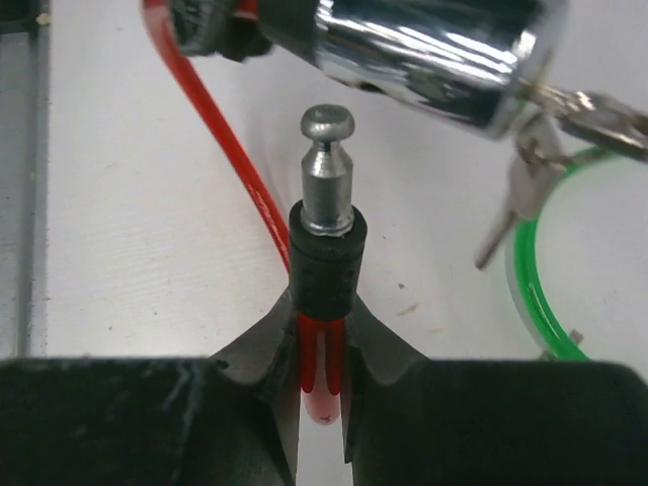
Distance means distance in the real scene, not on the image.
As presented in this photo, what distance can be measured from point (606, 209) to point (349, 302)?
27.9 cm

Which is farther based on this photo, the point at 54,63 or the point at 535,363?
the point at 54,63

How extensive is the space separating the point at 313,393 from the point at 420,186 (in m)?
0.204

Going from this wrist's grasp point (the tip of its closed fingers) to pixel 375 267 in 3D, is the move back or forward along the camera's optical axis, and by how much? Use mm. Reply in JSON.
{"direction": "forward", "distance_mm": 118}

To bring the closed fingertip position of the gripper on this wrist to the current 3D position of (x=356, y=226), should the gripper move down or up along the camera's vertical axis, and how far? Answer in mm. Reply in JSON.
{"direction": "up", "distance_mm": 22}

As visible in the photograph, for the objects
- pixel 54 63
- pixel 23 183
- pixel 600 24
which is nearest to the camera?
pixel 23 183

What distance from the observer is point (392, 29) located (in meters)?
0.070

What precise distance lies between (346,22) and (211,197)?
0.732ft

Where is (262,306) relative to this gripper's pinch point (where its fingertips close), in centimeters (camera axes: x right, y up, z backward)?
(-4.0, -2.2, -10.8)

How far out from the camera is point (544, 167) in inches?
3.09

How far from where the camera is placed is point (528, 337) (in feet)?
0.842

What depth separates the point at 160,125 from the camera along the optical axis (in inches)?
11.64

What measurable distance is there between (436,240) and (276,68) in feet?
0.607

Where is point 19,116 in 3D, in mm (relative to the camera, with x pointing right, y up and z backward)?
(-234, 98, -298)

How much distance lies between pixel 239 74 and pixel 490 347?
0.274 m

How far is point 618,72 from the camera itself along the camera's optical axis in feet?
1.057

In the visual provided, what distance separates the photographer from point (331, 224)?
80 millimetres

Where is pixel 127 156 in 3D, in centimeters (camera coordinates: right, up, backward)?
(-14.6, 6.6, -28.7)

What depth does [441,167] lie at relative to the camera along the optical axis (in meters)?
0.292

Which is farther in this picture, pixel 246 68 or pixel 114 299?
pixel 246 68

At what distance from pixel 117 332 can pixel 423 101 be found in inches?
9.72

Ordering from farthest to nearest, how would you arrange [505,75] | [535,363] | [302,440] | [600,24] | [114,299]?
[600,24] > [114,299] > [302,440] > [505,75] > [535,363]

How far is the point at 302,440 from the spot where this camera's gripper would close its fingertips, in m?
0.131

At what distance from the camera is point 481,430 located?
3.1cm

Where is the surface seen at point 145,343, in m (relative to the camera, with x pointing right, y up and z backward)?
(-0.114, -0.062, -0.249)

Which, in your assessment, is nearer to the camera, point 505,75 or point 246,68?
point 505,75

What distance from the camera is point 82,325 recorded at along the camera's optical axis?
0.251 m
